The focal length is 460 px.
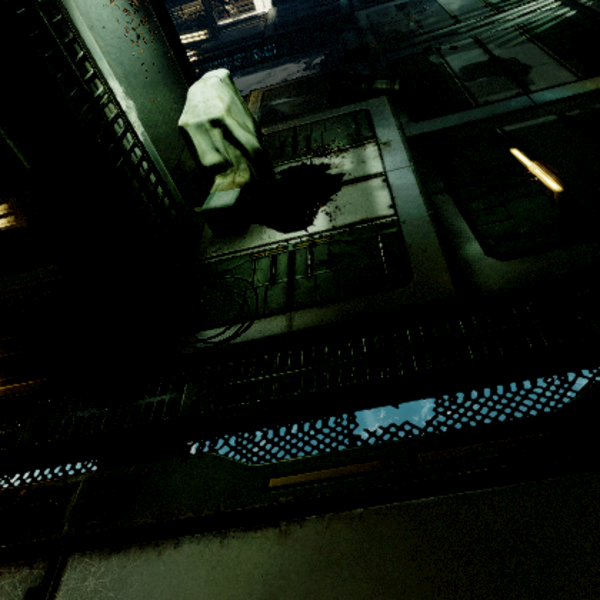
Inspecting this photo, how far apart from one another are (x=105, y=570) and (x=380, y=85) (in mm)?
6477

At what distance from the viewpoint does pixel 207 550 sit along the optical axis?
2.30 meters

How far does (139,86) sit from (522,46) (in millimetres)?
6020

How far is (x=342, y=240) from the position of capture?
3.63 meters

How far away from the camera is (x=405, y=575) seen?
196cm

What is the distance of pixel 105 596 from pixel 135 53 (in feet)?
13.3

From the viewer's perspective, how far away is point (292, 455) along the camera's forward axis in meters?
2.57

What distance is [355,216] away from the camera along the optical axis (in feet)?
12.5

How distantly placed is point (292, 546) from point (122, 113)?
10.9 ft

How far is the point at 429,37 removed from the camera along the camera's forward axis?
322 inches

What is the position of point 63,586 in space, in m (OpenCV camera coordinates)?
(-1.13, 1.38, 2.42)

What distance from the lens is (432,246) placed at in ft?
10.8

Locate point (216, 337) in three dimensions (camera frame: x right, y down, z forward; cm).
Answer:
(-57, 25, 330)

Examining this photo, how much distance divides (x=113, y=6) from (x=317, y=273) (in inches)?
114

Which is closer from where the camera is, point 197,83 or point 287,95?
point 197,83

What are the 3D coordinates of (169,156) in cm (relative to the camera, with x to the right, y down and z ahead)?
(-121, -137, 437)

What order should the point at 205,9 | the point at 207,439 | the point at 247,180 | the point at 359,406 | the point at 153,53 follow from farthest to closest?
the point at 205,9 → the point at 153,53 → the point at 247,180 → the point at 207,439 → the point at 359,406

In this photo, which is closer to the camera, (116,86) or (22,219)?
(116,86)

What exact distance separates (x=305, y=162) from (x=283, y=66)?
309 inches

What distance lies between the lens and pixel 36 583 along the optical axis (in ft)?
8.11

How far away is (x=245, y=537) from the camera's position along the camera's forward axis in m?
2.28

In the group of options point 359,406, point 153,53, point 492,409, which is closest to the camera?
point 492,409

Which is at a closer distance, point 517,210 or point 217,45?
point 517,210
